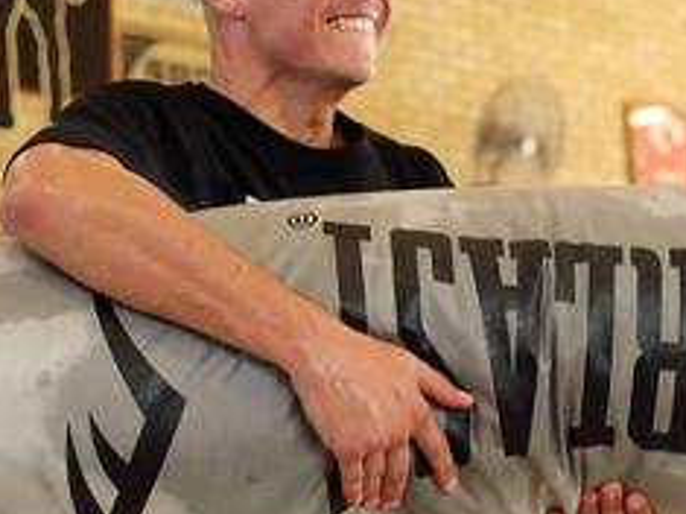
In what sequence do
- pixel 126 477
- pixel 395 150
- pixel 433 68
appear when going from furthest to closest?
pixel 433 68 → pixel 395 150 → pixel 126 477

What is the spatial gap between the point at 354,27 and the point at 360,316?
21.0 inches

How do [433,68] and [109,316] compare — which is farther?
[433,68]

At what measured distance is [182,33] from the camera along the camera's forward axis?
823cm

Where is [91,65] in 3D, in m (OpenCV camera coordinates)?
(-1.06, -0.81, 7.89)

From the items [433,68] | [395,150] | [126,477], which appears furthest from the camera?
[433,68]

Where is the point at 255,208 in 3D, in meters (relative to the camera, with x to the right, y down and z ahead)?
(-0.09, -0.05, 1.83)

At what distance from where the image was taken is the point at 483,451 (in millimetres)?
1775

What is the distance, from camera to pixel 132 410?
1712mm

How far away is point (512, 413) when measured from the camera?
5.80 ft

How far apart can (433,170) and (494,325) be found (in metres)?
0.55

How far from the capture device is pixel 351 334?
1708mm

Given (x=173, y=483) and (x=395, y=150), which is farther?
(x=395, y=150)

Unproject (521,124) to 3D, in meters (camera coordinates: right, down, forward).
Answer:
(0.86, -0.64, 9.06)

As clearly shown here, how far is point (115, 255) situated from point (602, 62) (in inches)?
337

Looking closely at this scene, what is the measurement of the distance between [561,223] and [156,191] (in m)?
0.39

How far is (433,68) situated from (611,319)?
291 inches

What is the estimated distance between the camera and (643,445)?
1.80m

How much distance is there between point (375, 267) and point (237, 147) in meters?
0.39

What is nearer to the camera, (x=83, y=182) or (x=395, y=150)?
(x=83, y=182)

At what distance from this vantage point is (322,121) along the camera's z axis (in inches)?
87.5

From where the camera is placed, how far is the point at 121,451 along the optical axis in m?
1.71

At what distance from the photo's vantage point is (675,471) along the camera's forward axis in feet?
5.94
